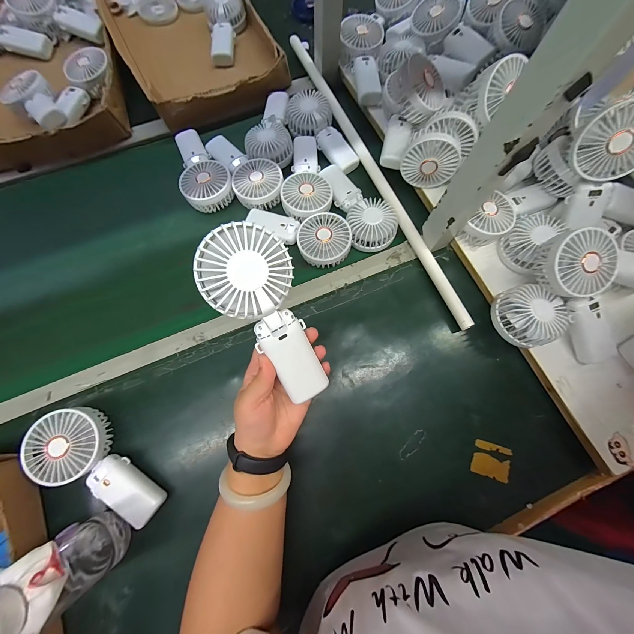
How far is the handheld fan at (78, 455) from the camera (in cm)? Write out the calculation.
Edge pixels: (27, 431), (167, 496)
Physical size ≈ 20.1 cm
Size in the image = √((167 - 27)² + (496 - 431)²) = 154 px
Focal length ≈ 270 px
Depth = focal length × physical size / size in the image = 270 × 20.1 / 154 = 35.2 cm
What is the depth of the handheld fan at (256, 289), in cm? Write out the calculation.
Edge pixels: (202, 239), (328, 385)
Physical size ≈ 18.7 cm
Size in the image = √((328 - 202)² + (385 - 239)²) = 193 px
Depth = focal length × physical size / size in the image = 270 × 18.7 / 193 = 26.2 cm
